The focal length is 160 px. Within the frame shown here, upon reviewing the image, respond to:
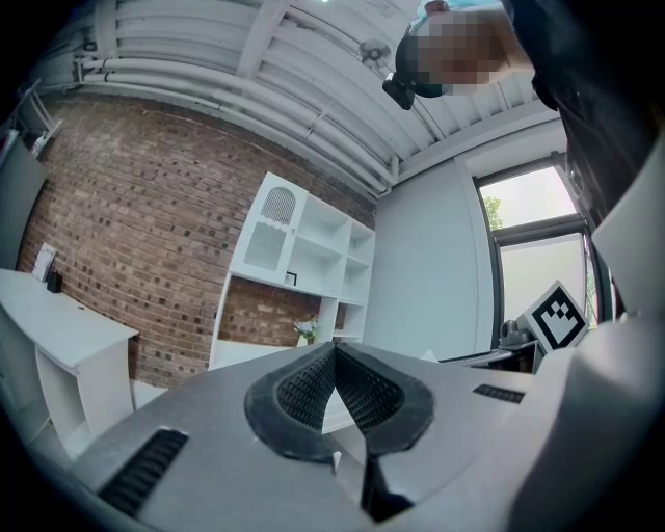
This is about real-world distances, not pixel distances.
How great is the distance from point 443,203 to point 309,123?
4.636ft

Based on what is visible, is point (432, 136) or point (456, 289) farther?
point (432, 136)

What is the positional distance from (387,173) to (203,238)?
1.675 m

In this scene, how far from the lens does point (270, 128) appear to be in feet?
3.464

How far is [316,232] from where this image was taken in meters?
1.308

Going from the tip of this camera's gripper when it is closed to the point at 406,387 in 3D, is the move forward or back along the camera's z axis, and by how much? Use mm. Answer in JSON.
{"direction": "back", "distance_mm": 54}

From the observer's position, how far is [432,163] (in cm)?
130.9

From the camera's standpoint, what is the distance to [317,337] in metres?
1.134

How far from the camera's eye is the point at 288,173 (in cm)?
129.4

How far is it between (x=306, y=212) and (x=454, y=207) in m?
1.286

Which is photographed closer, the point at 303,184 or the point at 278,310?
the point at 278,310

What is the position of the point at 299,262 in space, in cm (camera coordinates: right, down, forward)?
(-26.0, -2.0, 118.9)

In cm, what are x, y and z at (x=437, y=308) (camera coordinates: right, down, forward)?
(80.8, 33.5, 106.3)

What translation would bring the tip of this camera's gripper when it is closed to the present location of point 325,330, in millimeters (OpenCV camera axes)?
(-64, 422, 965)

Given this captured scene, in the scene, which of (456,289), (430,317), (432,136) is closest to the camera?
(456,289)

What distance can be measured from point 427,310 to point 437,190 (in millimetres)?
1139

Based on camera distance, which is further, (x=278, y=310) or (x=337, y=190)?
(x=337, y=190)

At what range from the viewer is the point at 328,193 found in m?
1.537

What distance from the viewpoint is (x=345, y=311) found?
1.390 metres

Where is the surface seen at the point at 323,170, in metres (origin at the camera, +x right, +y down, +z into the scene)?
(-0.106, -1.014, 1.537)

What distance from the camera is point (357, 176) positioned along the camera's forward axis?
5.161 feet

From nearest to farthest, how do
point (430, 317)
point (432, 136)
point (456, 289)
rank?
point (456, 289), point (430, 317), point (432, 136)

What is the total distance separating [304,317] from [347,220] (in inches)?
34.06

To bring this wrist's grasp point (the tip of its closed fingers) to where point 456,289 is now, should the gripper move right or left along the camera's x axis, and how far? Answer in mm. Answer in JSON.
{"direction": "right", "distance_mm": 907}

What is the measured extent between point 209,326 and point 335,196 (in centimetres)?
158.9

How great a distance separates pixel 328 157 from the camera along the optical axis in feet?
4.557

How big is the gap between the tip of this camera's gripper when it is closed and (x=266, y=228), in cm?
86.4
